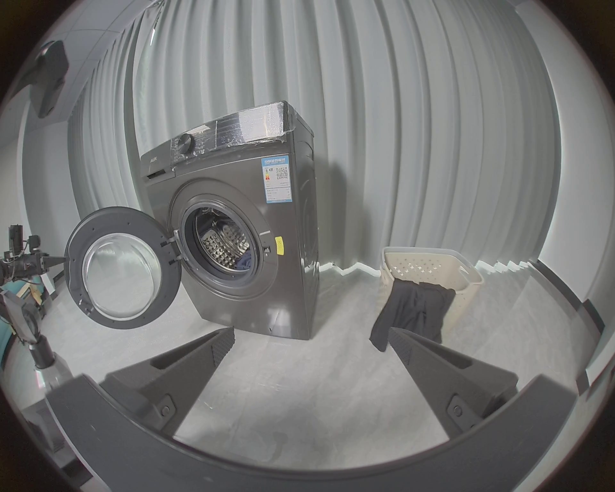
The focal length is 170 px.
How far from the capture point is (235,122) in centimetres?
32.2

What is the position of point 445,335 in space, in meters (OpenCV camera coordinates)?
(0.601, 0.393, 0.539)

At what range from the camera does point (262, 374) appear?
536 millimetres

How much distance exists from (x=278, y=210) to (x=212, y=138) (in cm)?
26.0

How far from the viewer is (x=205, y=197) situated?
1.444ft

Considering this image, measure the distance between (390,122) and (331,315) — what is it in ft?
3.379

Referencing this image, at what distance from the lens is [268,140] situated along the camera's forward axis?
325mm

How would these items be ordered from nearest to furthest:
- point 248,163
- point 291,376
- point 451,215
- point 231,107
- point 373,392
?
point 248,163 < point 373,392 < point 291,376 < point 231,107 < point 451,215

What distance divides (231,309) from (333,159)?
3.014ft

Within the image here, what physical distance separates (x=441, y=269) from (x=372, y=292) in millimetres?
406

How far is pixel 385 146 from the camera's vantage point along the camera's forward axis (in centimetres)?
74.8

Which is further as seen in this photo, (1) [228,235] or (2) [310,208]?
(1) [228,235]

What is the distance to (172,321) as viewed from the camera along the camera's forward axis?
743mm

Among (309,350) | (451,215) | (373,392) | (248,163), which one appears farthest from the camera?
(451,215)

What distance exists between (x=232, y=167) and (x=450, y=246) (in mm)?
1333

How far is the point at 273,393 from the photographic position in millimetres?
471

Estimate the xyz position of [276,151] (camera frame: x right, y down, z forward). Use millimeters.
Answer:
(-72, -214, 344)

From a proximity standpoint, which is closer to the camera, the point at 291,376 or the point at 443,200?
the point at 291,376

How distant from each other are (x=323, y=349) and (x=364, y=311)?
302mm

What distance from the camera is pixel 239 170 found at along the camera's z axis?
376 mm

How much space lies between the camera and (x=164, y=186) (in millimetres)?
433

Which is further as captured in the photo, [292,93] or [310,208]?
[292,93]

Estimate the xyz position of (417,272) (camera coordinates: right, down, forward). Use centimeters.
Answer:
(51.3, 12.7, 68.5)
